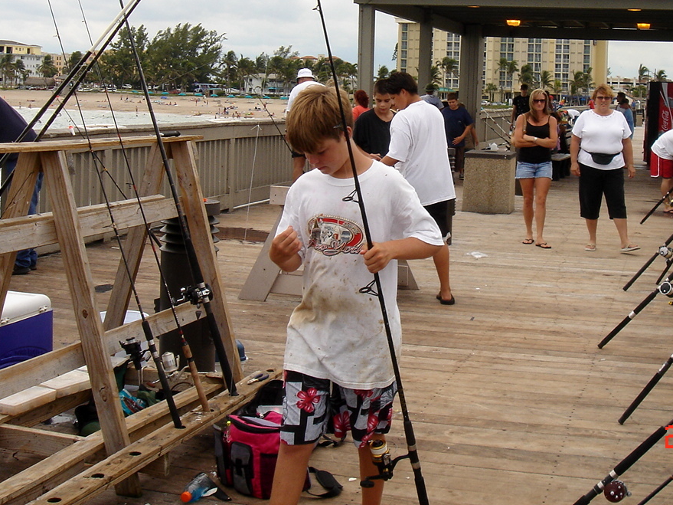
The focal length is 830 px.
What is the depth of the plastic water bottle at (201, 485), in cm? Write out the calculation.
Opposite edges: (182, 502), (209, 477)
True size ≈ 15.1 cm
Apparent size = √((209 − 182)² + (502 − 477)²) = 37 px
Depth = focal length × true size / apparent size = 830 × 15.1 / 37 = 338.7 cm
